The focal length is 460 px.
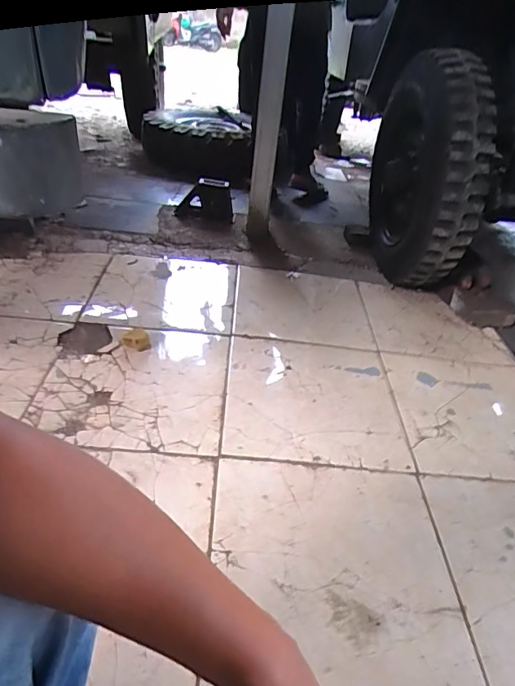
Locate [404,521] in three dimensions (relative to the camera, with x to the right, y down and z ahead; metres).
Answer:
(0.269, 0.328, 0.844)

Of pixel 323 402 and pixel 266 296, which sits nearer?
pixel 323 402

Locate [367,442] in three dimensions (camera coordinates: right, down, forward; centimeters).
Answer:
(23.4, 21.3, 98.4)

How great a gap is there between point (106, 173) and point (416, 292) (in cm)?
139.5

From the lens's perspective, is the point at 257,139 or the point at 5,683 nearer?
the point at 5,683

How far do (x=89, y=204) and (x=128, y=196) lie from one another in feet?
0.53

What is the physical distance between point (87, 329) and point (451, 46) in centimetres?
119.9

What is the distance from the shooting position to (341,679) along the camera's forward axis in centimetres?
62.9

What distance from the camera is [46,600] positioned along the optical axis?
0.813ft

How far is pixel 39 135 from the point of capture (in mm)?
451

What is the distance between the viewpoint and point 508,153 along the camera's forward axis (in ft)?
4.55

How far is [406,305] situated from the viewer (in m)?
1.50

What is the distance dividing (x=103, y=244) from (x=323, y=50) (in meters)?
1.06

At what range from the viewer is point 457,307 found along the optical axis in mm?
1468

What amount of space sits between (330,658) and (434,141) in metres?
1.27

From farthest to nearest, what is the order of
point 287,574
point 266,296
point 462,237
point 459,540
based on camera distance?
point 266,296 > point 462,237 > point 459,540 > point 287,574

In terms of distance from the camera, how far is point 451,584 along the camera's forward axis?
0.76m

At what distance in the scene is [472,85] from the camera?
3.743 feet

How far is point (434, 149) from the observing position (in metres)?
1.31

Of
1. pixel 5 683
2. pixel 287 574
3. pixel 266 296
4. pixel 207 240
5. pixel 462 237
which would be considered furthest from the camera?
pixel 207 240

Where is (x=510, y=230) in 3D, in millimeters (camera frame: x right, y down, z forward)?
(1155, -515, 2104)

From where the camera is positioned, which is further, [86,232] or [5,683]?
[86,232]

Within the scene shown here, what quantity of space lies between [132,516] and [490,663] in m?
0.69
